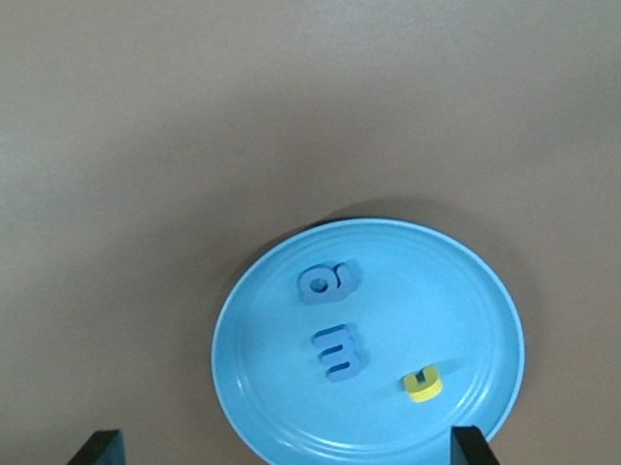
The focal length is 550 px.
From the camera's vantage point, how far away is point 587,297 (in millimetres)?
354

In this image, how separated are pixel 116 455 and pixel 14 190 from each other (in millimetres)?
260

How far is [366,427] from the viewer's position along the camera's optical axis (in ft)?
1.27

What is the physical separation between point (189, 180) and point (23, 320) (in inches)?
6.06

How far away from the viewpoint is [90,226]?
355 mm

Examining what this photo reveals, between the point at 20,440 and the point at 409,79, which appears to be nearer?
the point at 409,79

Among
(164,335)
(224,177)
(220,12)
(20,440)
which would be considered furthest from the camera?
(20,440)

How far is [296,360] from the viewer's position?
0.37 meters

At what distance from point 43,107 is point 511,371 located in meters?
0.33

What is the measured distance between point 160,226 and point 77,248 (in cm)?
5.8

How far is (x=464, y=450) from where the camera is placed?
0.432ft

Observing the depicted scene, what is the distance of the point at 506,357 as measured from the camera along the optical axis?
0.35m

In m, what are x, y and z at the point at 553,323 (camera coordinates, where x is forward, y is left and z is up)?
(0.361, -0.161, -0.060)

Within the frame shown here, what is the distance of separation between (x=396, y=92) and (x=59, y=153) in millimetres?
208

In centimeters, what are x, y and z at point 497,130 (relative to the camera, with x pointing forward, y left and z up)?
(32.5, -11.1, 6.1)

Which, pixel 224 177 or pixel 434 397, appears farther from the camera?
pixel 434 397

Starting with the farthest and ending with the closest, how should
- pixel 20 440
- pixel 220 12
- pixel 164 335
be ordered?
1. pixel 20 440
2. pixel 164 335
3. pixel 220 12

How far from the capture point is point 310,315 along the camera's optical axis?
363 millimetres

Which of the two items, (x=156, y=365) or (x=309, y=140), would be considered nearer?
(x=309, y=140)

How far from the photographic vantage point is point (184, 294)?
14.43 inches

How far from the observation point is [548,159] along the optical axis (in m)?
0.33

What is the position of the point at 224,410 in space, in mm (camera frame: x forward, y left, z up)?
(360, 56, -116)

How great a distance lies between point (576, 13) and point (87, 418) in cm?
41.3
